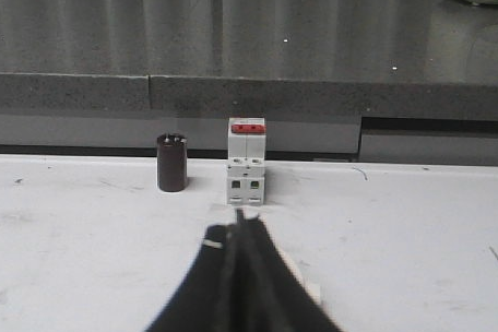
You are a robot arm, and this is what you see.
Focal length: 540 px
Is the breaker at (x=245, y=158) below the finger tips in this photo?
No.
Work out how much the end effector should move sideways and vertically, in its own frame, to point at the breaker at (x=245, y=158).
1.0 cm to the right and 14.3 cm down.
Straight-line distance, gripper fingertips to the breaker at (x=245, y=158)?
Approximately 38.8 cm.
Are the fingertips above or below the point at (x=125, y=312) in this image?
Above.
